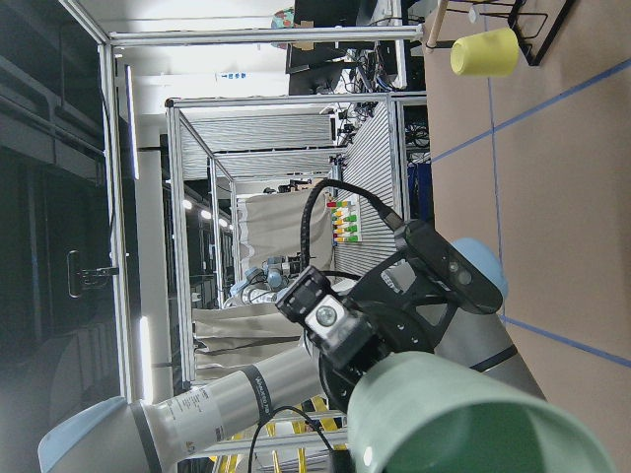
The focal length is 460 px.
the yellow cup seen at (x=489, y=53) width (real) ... 6.6 cm
